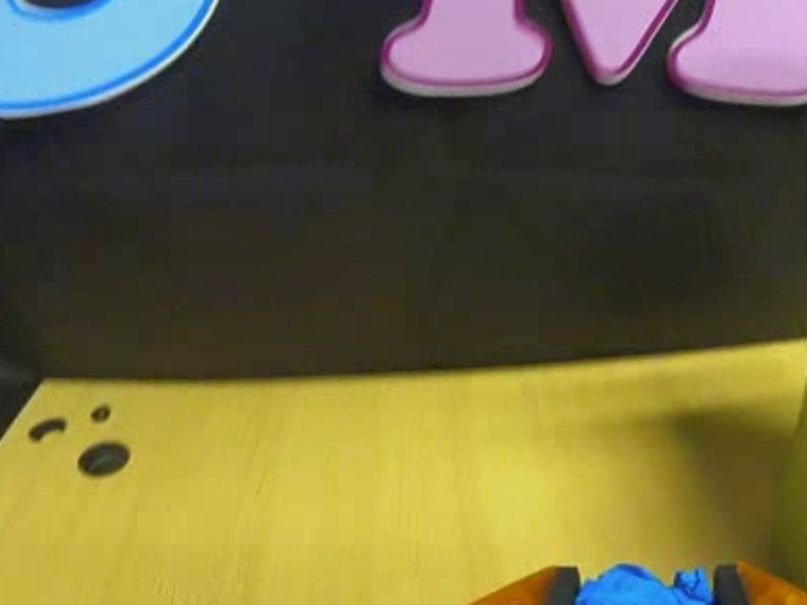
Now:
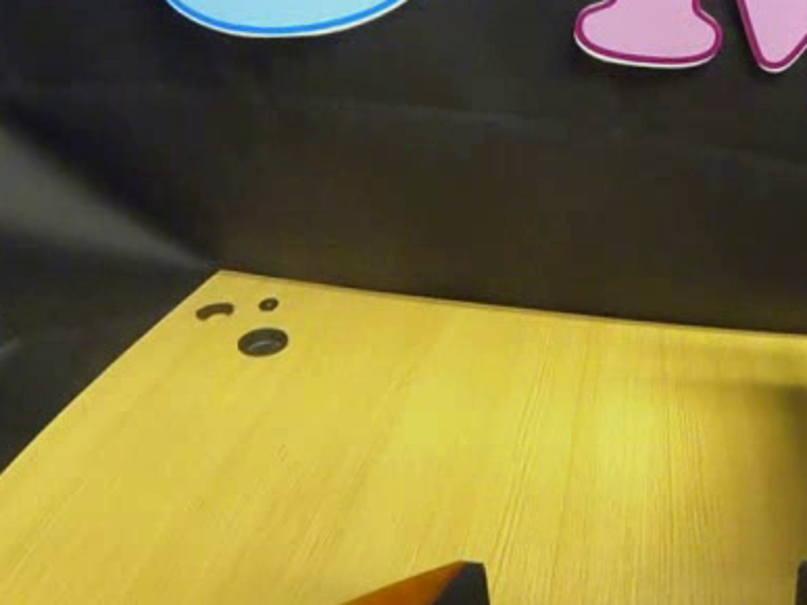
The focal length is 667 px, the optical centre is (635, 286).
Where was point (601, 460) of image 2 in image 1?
[503, 537]
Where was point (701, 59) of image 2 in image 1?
[529, 76]
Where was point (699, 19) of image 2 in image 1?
[523, 31]
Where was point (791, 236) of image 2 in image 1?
[650, 256]
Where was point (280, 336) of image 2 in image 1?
[120, 449]
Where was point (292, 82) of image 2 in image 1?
[82, 159]
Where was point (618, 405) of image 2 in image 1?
[503, 470]
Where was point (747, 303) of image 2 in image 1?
[614, 332]
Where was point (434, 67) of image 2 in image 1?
[229, 121]
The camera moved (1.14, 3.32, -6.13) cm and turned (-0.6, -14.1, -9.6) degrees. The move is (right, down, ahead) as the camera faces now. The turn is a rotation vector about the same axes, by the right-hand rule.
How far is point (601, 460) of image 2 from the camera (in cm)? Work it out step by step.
Same point in image 1: (503, 537)
Lens distortion: too large to triangulate
Depth ≈ 52.9 cm
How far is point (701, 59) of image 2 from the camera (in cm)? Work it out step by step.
Same point in image 1: (529, 76)
Lens distortion: too large to triangulate
Depth ≈ 51.7 cm
